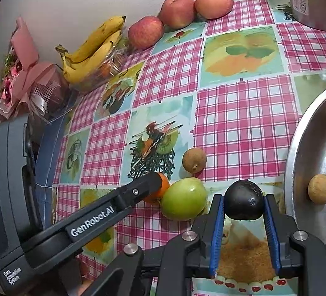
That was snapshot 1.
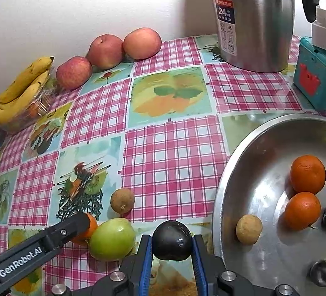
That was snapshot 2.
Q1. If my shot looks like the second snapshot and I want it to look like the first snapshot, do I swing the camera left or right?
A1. left

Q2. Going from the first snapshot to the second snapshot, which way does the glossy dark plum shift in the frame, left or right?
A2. left

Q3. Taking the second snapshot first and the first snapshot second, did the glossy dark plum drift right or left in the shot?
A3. right

